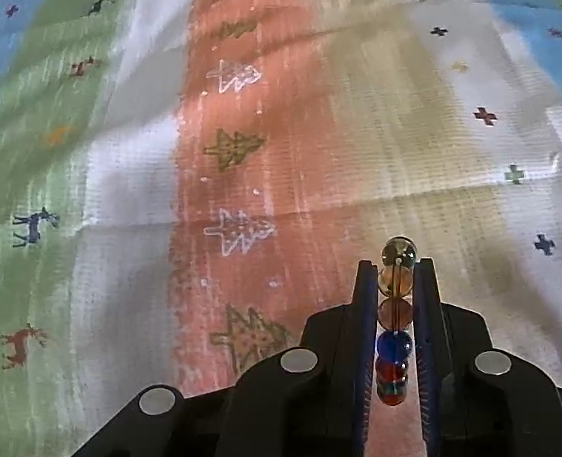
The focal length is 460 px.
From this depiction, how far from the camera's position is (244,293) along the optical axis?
0.257 metres

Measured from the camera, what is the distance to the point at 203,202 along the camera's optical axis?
0.945 feet

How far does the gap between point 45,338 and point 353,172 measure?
0.732ft

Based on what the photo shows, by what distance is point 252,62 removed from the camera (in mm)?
354

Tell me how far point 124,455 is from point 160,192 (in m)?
0.236

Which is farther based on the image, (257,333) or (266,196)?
(266,196)

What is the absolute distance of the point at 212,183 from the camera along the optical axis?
29.6 centimetres

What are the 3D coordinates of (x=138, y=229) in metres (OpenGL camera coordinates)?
(-0.090, -0.003, -0.277)

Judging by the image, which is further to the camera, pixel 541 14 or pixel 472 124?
pixel 541 14

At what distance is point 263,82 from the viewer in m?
0.341

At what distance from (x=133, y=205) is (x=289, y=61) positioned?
0.565ft

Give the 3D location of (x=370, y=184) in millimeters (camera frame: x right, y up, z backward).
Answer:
(58, 28, -290)

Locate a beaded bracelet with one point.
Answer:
(395, 329)

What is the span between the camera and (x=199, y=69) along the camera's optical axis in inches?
13.75

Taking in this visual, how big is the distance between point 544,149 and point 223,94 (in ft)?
0.816

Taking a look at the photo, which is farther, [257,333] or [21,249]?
[21,249]

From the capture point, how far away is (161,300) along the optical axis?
253 millimetres

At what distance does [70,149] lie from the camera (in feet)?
1.012
